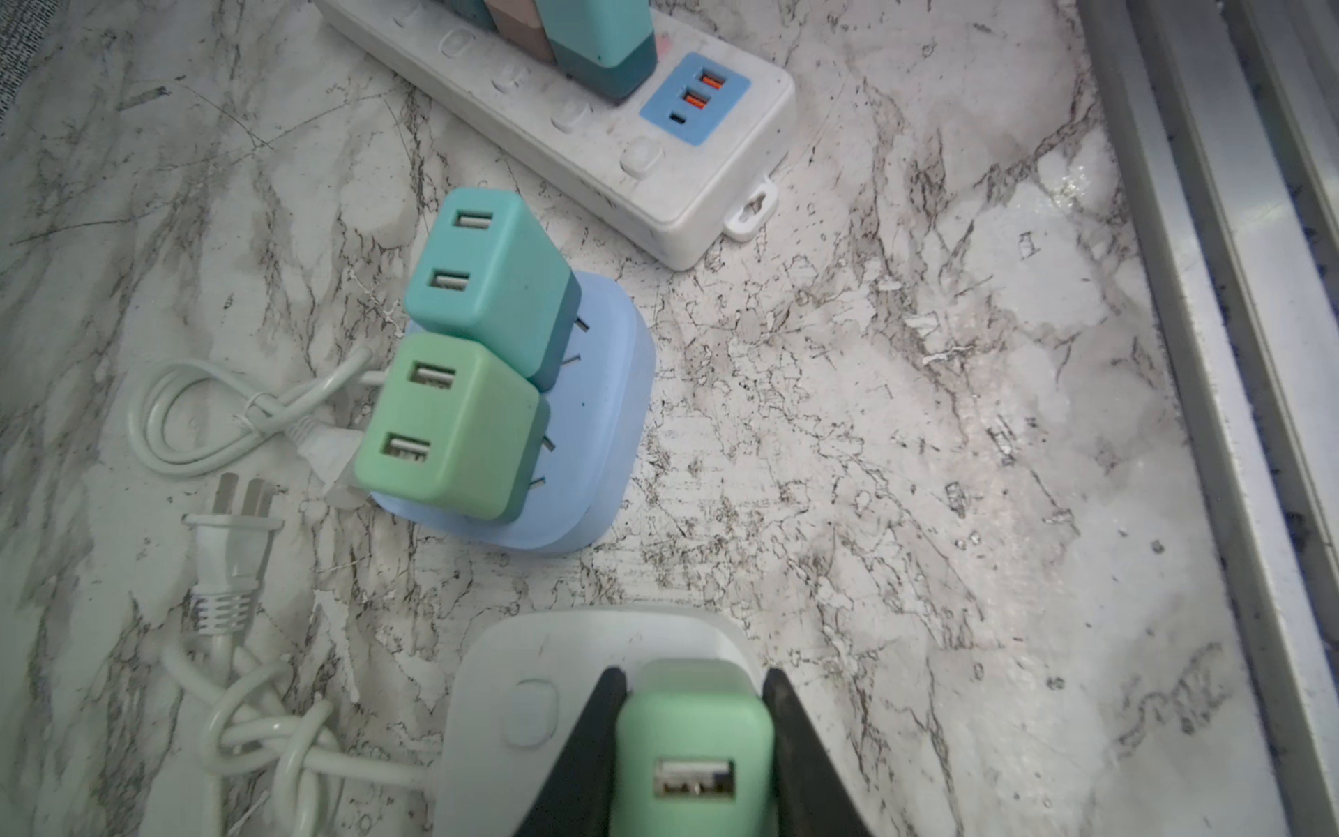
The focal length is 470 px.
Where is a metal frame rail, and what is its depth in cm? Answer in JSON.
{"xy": [1232, 361], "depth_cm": 15.0}
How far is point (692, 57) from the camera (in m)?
0.187
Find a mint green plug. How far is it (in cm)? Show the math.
Position in the image: (692, 762)
Edges: (616, 748), (773, 748)
Size in pixels = 773 - 616 = 157 px
Physical size ≈ 2.5 cm
Distance from the camera = focal length * physical size / size in pixels = 470 * 2.5 / 157 = 7.5 cm
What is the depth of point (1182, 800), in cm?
12.7
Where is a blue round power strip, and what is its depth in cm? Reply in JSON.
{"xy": [600, 448], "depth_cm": 15.2}
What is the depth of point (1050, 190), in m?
0.178
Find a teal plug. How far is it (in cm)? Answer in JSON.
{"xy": [485, 275], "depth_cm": 12.0}
